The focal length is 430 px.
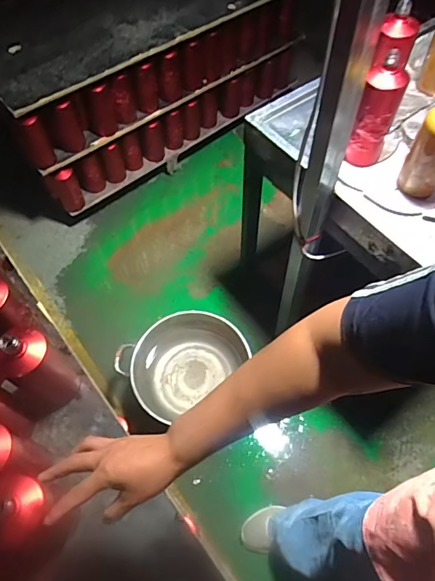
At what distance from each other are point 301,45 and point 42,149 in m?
1.31

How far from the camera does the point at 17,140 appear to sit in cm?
165.5

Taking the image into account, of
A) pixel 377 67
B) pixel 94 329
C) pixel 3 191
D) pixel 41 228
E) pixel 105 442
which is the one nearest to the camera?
pixel 105 442

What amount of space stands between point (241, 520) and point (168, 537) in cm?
62.0

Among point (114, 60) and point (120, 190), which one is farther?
point (120, 190)

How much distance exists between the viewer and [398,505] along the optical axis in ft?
2.04

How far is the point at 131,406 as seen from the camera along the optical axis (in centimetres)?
132.5

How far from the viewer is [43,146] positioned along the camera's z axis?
1.38 m

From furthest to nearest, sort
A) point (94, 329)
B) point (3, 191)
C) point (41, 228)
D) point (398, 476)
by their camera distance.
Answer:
point (3, 191)
point (41, 228)
point (94, 329)
point (398, 476)

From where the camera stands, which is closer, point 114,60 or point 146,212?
point 114,60

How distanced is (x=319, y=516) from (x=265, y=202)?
3.670 ft

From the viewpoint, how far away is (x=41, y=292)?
1.51 meters

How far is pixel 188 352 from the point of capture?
130.4 centimetres

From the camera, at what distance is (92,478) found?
46.1 centimetres

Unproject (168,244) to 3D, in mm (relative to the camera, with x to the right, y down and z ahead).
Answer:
(-187, -174, 1639)

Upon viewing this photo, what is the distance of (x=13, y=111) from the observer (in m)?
1.18

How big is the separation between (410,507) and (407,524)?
0.89 inches

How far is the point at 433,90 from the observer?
1.06 metres

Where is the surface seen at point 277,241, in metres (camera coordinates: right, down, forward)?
(0.228, -0.187, 1.639)

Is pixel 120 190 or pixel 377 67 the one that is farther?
pixel 120 190

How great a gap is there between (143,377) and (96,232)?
2.354 ft

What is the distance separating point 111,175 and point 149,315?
1.846ft

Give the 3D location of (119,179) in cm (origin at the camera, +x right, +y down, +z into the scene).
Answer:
(-37.4, -42.6, 165.9)
